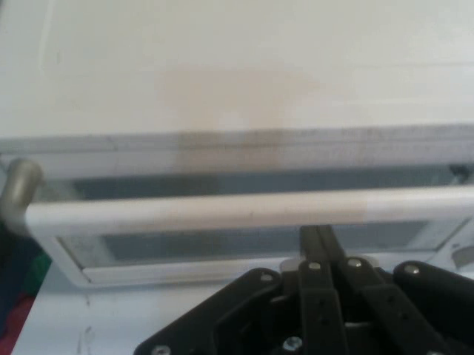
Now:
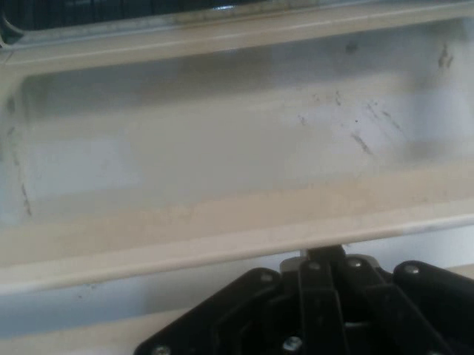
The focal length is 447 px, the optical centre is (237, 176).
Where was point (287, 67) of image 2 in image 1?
hidden
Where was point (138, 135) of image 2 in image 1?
hidden
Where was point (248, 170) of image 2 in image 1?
out of view
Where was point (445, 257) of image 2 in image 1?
out of view
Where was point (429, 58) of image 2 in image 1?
hidden
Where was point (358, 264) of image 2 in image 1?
on the gripper
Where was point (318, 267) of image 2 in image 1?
on the gripper
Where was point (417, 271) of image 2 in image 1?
on the gripper
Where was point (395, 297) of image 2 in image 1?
on the gripper
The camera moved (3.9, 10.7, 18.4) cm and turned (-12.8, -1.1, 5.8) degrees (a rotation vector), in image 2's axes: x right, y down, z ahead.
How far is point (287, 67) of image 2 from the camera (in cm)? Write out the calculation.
In image 1: hidden, so can't triangulate
Depth by eye ≈ 39.2 cm
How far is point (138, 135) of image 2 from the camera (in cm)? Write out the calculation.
In image 1: hidden, so can't triangulate
Depth by eye ≈ 37.5 cm
